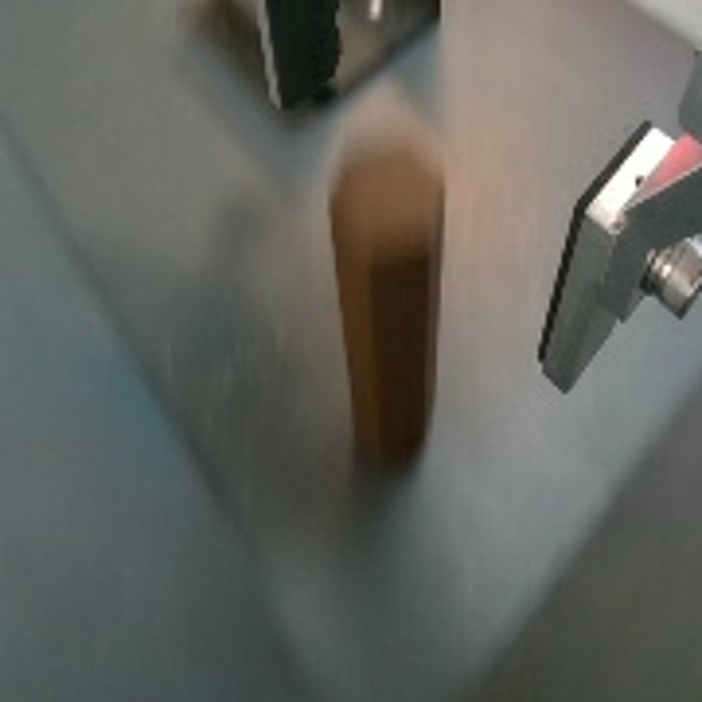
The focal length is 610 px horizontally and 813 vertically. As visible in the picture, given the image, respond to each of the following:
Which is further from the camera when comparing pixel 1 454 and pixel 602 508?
pixel 602 508

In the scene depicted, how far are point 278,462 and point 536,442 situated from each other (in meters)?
0.102

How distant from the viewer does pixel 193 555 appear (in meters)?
0.206

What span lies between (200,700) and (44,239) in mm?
177

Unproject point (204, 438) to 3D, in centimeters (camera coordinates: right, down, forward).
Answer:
(-5.8, 2.6, 25.2)

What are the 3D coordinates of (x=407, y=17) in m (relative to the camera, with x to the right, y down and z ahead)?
(0.033, -0.145, 0.342)

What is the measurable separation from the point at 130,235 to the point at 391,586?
179mm

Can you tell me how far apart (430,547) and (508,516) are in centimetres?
3.1

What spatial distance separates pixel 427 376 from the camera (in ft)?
0.671

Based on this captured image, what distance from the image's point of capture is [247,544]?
233 millimetres

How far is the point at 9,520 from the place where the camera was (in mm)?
180

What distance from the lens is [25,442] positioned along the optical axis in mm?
200

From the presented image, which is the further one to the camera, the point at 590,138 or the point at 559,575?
the point at 590,138

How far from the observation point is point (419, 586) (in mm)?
220

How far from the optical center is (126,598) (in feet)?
0.601

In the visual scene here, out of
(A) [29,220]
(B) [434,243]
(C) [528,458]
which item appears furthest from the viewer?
(A) [29,220]

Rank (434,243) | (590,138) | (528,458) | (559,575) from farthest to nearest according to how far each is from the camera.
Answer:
(590,138) > (528,458) > (559,575) > (434,243)

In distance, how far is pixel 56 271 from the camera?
0.266 metres

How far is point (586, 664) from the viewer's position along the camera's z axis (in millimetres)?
174

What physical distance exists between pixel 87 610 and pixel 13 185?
185 mm

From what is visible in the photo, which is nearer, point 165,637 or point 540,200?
point 165,637

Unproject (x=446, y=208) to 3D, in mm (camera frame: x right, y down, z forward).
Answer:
(47, -52, 291)
